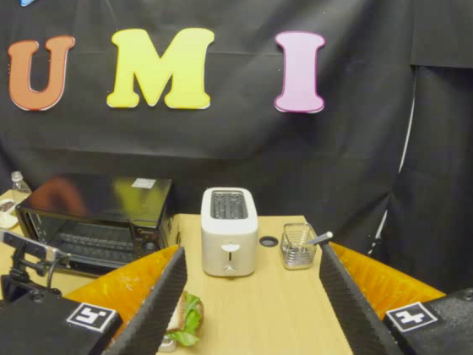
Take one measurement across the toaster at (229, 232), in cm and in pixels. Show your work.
Actual span ≈ 11.3 cm
Edge pixels: (201, 232), (257, 232)
Apparent span = 257 - 201 = 56 px
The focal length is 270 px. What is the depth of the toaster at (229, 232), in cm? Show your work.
Depth = focal length × actual span / apparent span = 270 × 11.3 / 56 = 54.5 cm
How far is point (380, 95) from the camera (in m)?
0.893
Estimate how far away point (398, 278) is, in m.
0.090
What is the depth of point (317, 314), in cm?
43.9
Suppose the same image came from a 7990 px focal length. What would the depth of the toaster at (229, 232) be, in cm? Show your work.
Depth = focal length × actual span / apparent span = 7990 × 11.3 / 56 = 1612.3 cm
